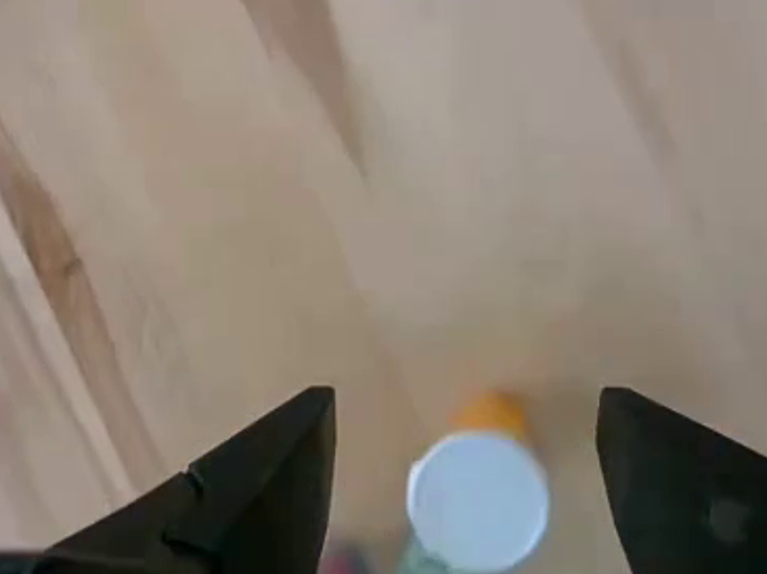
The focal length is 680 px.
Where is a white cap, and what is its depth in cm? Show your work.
Pixel: (476, 482)
Endpoints: (407, 502), (548, 502)
Size in the image = 548 - 407 = 141 px
Real size ~ 2.8 cm
Depth = focal length * real size / size in the image = 680 * 2.8 / 141 = 13.5 cm
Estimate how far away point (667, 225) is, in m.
0.187
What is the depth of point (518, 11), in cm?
19.1
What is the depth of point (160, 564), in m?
0.054
